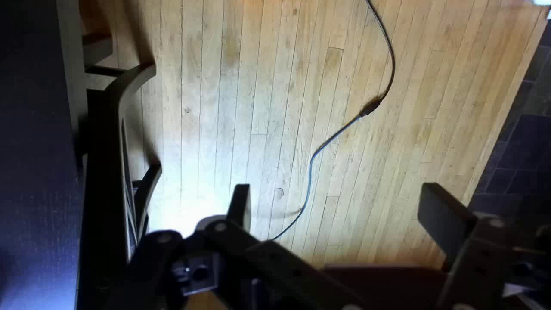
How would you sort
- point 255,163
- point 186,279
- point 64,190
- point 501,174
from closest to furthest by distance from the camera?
point 186,279 → point 64,190 → point 255,163 → point 501,174

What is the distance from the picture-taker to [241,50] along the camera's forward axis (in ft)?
3.84

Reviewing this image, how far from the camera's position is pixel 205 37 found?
112.0 centimetres

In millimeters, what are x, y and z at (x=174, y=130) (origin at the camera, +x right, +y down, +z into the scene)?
(-402, -103, 1239)

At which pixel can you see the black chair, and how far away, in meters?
(103, 172), 0.355 meters

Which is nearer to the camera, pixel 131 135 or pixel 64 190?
pixel 64 190

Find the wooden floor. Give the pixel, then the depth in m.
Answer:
(241,107), 1.267 m

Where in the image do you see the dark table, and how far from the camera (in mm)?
(34, 129), 360 mm

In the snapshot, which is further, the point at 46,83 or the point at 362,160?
the point at 362,160

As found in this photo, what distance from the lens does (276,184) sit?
4.862 ft

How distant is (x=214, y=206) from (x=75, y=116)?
1.10 m

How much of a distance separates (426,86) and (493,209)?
1129 mm

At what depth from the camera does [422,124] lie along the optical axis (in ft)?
5.06

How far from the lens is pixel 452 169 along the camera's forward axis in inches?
68.46

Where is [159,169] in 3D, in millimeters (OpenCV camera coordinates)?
(-473, 51, 1266)

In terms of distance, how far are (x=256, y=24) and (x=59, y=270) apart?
975mm

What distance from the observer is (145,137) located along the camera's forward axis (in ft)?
4.01

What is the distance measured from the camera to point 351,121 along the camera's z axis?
142.7 centimetres

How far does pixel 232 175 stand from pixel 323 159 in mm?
430

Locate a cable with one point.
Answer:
[370, 107]

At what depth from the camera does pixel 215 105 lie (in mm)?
1236
